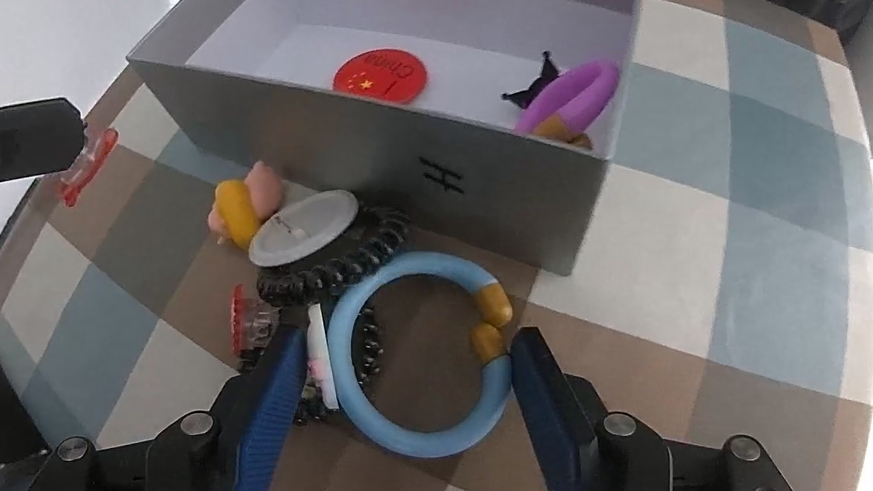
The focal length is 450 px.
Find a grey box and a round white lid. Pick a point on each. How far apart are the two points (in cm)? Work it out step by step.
Grey box: at (243, 62), depth ≈ 21.0 cm
Round white lid: at (311, 223), depth ≈ 14.2 cm
Gap in the image plane ≈ 9.9 cm
Depth gap = 21.0 - 14.2 = 6.8 cm
Distance = √(gap in the image plane² + depth gap²) = √(9.9² + 6.8²) = 12.0 cm
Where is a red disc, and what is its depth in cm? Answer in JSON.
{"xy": [392, 75], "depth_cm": 19.1}
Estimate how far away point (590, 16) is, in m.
0.152
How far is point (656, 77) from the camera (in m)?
0.174
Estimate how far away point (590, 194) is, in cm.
9.9
